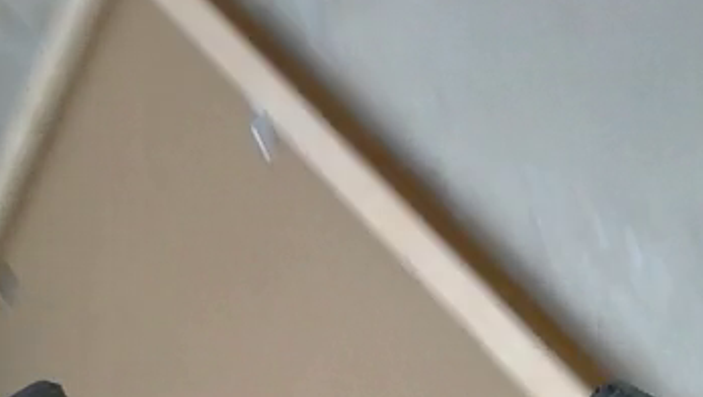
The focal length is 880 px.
closer one (the point at (x=197, y=29), the point at (x=481, y=193))	The point at (x=481, y=193)
the point at (x=100, y=242) range from camera	412 millimetres
camera range to the point at (x=647, y=159)	266 millimetres
nearer the camera, the point at (x=428, y=367) or the point at (x=23, y=246)	The point at (x=428, y=367)
distance from camera to the point at (x=67, y=13)	418 millimetres
line length the point at (x=197, y=29) to the point at (x=67, y=13)	87 millimetres
